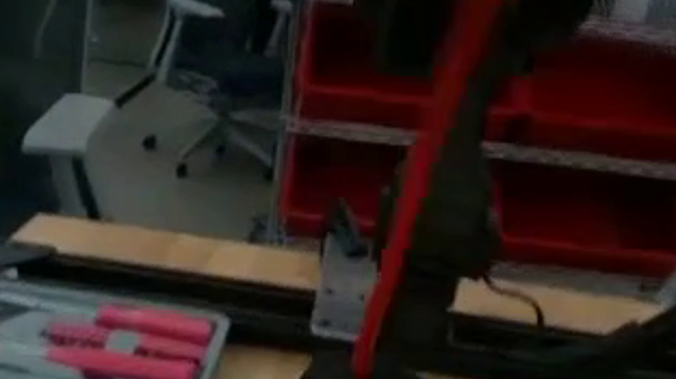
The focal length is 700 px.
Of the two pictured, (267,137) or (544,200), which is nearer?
(544,200)

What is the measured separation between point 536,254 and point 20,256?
1590mm

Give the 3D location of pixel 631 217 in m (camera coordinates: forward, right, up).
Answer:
(2.126, 0.867, -0.088)

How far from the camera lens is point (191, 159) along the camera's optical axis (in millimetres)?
3177

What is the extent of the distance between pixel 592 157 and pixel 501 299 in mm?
1371

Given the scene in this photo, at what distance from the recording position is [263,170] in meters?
3.178

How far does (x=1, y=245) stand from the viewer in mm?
612

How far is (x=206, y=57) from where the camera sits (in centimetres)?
308.4

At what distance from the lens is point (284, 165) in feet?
6.442

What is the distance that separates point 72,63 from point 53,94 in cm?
7.2

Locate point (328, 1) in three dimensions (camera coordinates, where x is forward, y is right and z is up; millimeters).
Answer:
(1825, -28, 470)

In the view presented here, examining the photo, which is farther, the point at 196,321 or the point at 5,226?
the point at 5,226

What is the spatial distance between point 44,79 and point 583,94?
4.737ft

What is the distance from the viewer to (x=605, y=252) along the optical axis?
6.397 feet

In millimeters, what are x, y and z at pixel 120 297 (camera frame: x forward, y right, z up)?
(573, -183, -91)

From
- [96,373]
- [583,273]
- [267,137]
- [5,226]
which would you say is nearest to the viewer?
[96,373]

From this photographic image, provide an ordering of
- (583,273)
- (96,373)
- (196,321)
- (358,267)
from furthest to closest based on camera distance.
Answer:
(583,273) > (358,267) > (196,321) > (96,373)

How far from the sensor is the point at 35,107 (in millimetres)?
1364

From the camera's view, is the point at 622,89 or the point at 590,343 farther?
the point at 622,89

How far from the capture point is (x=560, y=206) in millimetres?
2084

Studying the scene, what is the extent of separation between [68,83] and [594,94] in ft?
4.703

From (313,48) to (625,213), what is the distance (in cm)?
104.2

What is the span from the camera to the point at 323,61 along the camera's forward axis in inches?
75.19
